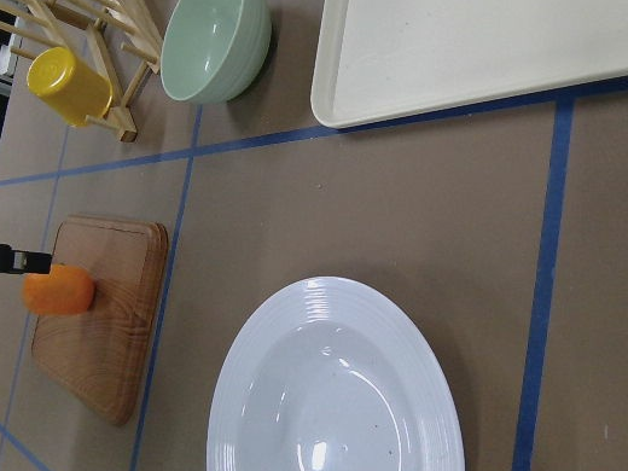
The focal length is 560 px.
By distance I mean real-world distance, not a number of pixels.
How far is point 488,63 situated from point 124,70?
22.40 inches

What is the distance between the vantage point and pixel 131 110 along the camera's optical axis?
2.405 feet

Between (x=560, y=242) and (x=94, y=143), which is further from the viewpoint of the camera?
(x=94, y=143)

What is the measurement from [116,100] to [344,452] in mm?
554

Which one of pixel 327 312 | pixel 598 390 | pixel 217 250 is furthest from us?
pixel 217 250

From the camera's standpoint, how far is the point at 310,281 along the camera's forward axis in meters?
0.37

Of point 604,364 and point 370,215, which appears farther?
point 370,215

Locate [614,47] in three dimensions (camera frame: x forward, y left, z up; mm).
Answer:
(290, -159, 100)

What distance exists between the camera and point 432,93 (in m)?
0.37

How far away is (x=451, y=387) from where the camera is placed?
12.68 inches

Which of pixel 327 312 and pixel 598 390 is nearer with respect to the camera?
pixel 598 390

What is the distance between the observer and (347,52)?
0.44 meters

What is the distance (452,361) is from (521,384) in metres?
0.04

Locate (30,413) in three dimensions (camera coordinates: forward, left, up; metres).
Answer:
(0.780, 0.390, -0.246)

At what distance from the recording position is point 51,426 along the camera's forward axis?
723mm

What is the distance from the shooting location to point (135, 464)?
0.56 meters

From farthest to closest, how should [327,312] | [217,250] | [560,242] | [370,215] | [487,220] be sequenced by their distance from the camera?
[217,250], [370,215], [327,312], [487,220], [560,242]

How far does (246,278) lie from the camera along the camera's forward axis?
0.49m

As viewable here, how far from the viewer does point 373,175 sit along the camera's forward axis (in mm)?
401

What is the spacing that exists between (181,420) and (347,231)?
9.91 inches

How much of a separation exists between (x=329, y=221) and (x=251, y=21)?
0.625 ft

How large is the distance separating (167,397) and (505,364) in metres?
0.35

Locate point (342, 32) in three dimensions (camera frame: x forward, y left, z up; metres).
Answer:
(0.454, -0.023, 0.164)
